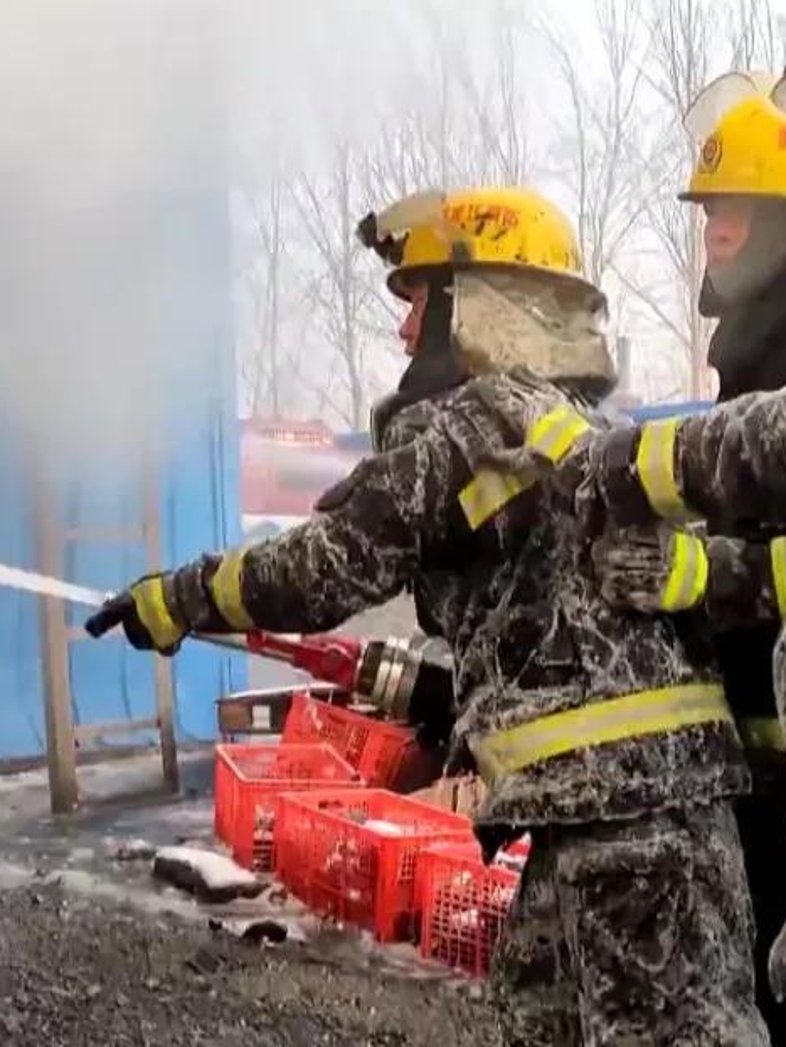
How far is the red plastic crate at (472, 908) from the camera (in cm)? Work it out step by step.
Opposite edges: (471, 840), (471, 975)
True size ≈ 33.4 cm
Apparent size = 975 − 840 = 135 px
Focal length ≈ 1510 px
Depth = focal length × true size ÷ apparent size = 1510 × 33.4 ÷ 135 = 373.6 cm
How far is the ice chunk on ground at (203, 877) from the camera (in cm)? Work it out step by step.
Opposite edges: (156, 850), (253, 898)
True size ≈ 30.7 cm
Apparent size = √((253 − 156)² + (898 − 850)²) = 108 px
Depth = focal length × true size ÷ apparent size = 1510 × 30.7 ÷ 108 = 429.2 cm
